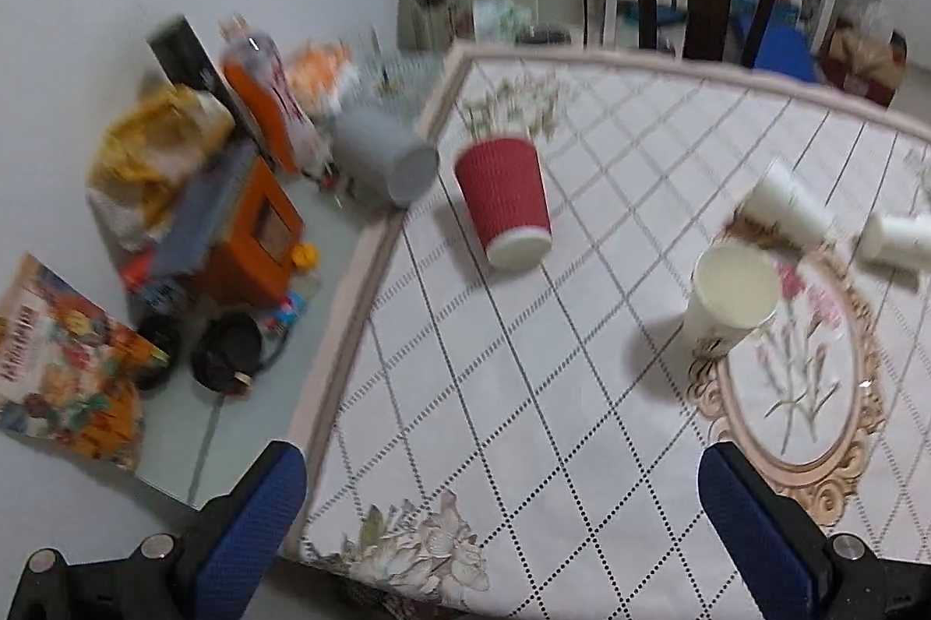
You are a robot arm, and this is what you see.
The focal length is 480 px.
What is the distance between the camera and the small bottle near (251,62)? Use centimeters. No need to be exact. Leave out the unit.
42
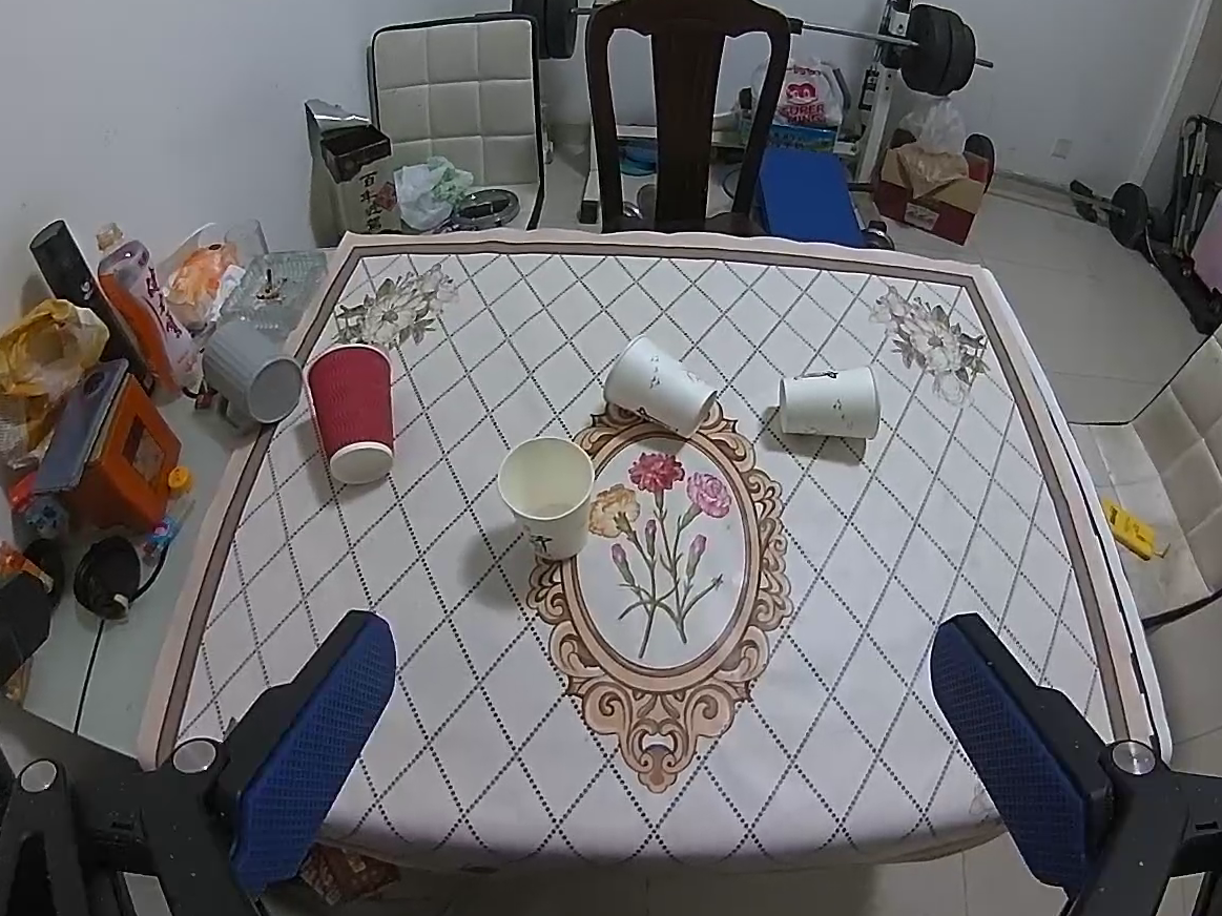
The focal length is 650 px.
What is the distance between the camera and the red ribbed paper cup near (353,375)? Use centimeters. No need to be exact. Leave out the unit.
55
